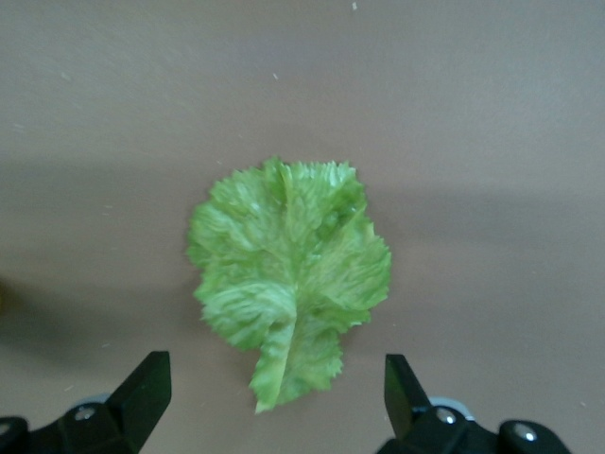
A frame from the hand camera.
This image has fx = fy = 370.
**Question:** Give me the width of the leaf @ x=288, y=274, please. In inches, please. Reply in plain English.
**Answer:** The breadth of the leaf @ x=288, y=274 is about 4.3 in.

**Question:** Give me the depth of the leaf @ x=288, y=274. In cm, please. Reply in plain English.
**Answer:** The leaf @ x=288, y=274 has a depth from the camera of 22.1 cm.

